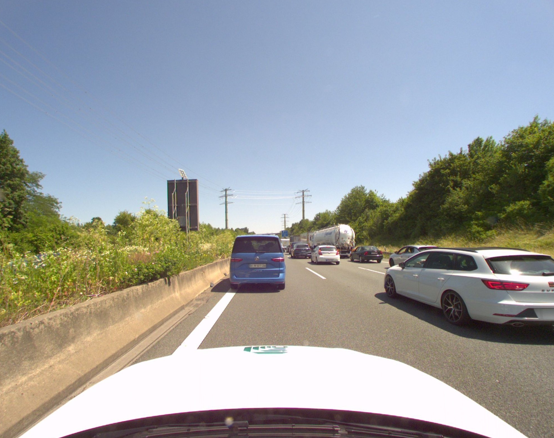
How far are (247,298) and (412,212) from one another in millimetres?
36286

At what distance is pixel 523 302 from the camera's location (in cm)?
422

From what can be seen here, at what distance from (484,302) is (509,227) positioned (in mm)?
24995

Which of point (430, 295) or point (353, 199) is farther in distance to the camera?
point (353, 199)

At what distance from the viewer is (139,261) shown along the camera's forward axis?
524 cm

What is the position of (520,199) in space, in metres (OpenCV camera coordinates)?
(21.78, -1.59, 25.94)

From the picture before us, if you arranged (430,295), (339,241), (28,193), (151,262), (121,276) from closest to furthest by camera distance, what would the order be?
(121,276) < (151,262) < (430,295) < (339,241) < (28,193)

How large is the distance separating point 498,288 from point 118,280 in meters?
6.17

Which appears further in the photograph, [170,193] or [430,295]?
[170,193]

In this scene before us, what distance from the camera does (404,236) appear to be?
3923 cm

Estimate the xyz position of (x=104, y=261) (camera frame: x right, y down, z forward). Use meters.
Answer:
(-2.87, 0.70, 4.30)

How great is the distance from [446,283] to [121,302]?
5.90 metres

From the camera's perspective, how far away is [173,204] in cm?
1069

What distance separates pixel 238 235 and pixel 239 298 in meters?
2.33

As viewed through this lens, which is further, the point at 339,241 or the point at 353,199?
the point at 353,199

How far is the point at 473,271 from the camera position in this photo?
4.91 metres

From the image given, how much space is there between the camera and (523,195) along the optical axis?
82.0 feet

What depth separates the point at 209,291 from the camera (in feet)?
28.1

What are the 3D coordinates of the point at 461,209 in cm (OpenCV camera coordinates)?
(1967, -91, 3044)

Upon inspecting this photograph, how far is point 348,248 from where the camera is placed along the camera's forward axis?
3161cm

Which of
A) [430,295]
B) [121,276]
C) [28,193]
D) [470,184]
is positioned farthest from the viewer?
[28,193]

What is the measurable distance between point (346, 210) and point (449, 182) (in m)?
36.7

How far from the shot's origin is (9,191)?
4083 cm
